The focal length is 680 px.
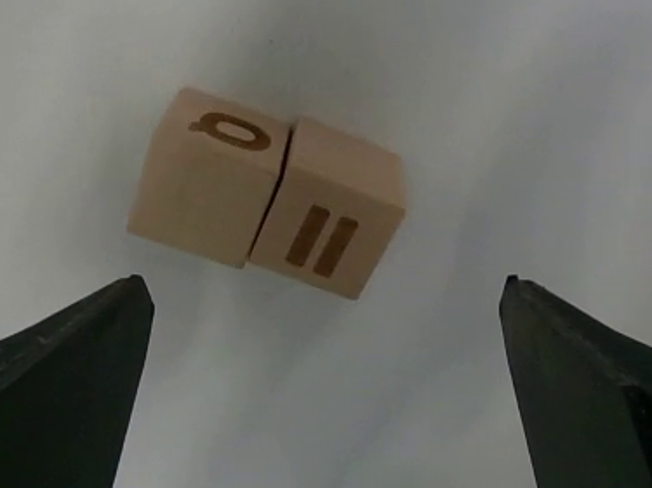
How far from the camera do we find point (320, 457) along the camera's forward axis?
25.0cm

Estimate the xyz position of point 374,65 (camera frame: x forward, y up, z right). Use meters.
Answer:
(0.170, 0.045, 0.012)

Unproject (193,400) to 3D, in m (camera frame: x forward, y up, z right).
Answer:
(0.238, -0.053, -0.045)

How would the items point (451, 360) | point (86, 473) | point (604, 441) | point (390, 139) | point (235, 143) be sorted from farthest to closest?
point (451, 360)
point (390, 139)
point (235, 143)
point (86, 473)
point (604, 441)

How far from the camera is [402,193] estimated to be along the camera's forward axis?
0.541 ft

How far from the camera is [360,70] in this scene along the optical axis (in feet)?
0.561

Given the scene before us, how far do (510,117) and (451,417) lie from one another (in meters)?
0.111

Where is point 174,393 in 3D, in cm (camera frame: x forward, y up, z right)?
(23.7, -5.1, -5.1)

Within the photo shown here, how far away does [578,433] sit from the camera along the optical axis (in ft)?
0.336

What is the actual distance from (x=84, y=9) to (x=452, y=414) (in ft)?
0.557

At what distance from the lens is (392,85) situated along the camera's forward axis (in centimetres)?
17.3

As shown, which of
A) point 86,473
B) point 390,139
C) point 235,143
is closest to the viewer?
point 86,473

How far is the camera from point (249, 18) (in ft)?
0.542

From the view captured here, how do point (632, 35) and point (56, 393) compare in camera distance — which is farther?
point (632, 35)

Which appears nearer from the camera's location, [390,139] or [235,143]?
[235,143]

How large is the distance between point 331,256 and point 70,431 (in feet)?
0.244

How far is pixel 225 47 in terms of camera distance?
170 millimetres

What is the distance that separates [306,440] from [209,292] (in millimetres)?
71

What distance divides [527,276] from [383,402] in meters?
0.067

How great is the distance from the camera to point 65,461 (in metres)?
0.112

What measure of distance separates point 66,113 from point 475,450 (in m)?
0.175

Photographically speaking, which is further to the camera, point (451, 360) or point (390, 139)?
point (451, 360)

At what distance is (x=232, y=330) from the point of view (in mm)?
220
